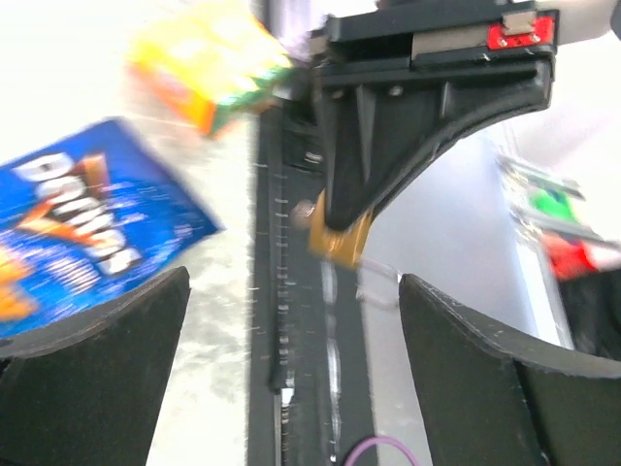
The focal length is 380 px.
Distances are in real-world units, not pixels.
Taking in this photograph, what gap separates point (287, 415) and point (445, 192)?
0.461 meters

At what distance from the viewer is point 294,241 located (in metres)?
0.496

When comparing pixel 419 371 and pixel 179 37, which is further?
pixel 179 37

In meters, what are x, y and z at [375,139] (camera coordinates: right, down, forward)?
(0.033, -0.047, 0.187)

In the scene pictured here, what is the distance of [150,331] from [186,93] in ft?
1.336

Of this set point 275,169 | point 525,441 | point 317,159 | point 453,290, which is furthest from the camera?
point 453,290

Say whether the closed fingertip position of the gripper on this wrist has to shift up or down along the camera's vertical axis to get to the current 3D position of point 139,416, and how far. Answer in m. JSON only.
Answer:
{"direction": "down", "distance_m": 0.034}

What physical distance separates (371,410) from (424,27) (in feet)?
1.414

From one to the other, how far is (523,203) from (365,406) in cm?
56.7

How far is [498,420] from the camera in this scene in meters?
0.073

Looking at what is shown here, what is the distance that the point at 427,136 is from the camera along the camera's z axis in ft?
0.565

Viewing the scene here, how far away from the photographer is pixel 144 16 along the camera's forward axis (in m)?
0.510

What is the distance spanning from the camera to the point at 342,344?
474mm

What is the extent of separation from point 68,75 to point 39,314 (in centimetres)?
28.1

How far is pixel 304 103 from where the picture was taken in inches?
21.67

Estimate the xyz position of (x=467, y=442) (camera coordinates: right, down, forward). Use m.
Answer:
(0.036, 0.048, 0.087)

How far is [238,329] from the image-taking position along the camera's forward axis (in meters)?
0.425

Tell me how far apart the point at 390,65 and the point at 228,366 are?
0.346 meters

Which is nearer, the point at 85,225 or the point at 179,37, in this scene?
the point at 85,225

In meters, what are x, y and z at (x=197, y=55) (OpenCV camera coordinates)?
(-0.132, -0.211, 0.444)

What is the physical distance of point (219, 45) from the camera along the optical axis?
0.466 meters

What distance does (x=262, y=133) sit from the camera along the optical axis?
53.7 centimetres

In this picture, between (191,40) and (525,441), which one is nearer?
(525,441)

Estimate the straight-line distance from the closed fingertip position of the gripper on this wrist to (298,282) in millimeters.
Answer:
332

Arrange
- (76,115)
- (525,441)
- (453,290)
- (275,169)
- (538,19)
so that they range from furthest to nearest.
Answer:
(453,290)
(275,169)
(76,115)
(538,19)
(525,441)

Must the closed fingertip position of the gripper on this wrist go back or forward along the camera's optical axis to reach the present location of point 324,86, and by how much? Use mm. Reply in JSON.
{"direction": "forward", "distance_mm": 35}

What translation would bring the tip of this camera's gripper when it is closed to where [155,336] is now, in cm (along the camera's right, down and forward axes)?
(-4.2, 1.4, -3.2)
